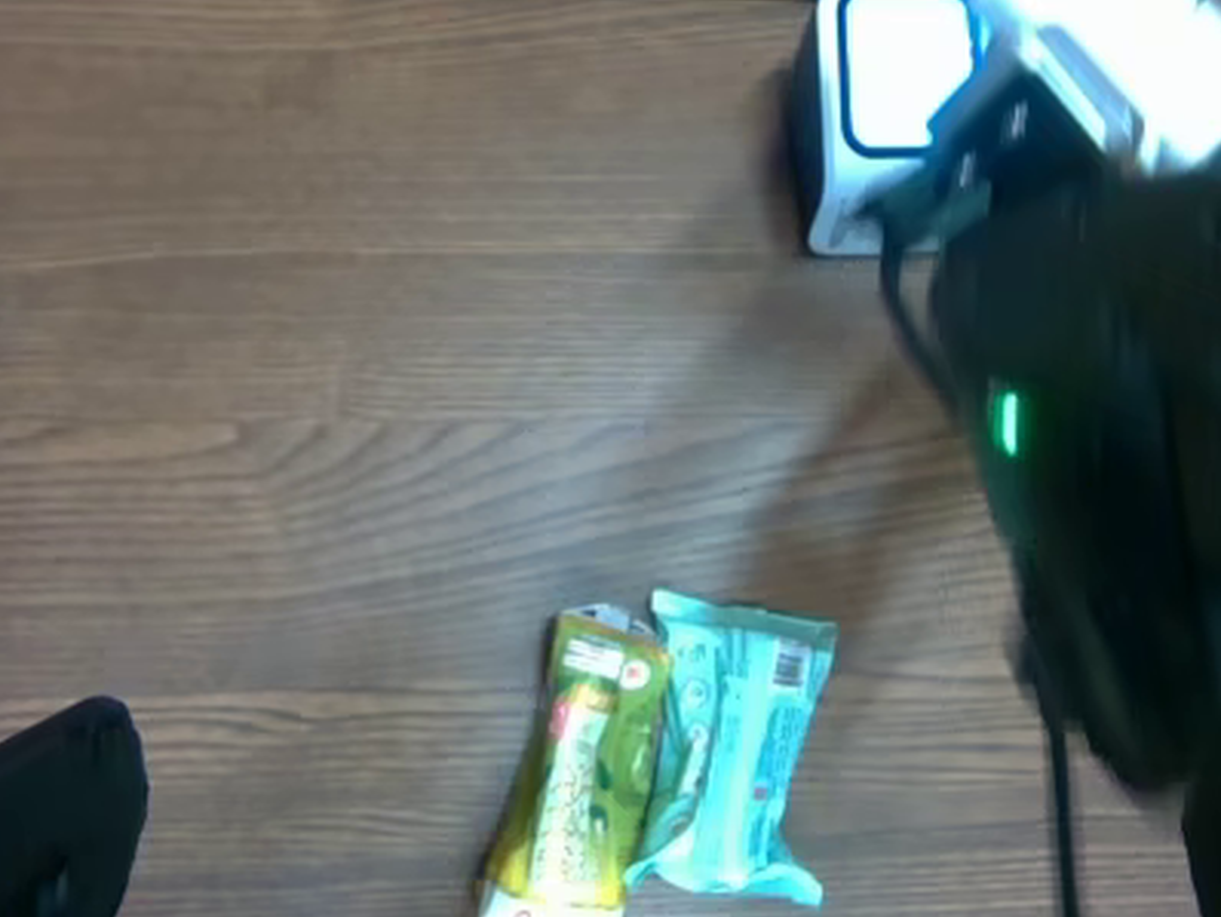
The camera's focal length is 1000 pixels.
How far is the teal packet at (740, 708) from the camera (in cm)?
42.5
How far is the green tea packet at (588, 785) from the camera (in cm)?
42.0
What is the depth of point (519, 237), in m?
0.515
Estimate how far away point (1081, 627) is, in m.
0.185
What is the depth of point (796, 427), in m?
0.502
